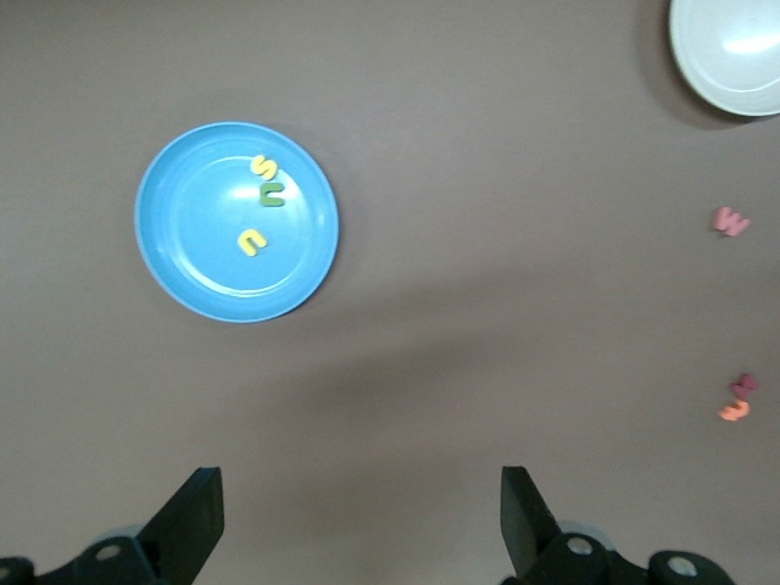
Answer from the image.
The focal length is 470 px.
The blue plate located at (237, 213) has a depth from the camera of 0.483 meters.
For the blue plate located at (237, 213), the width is 0.200 meters.
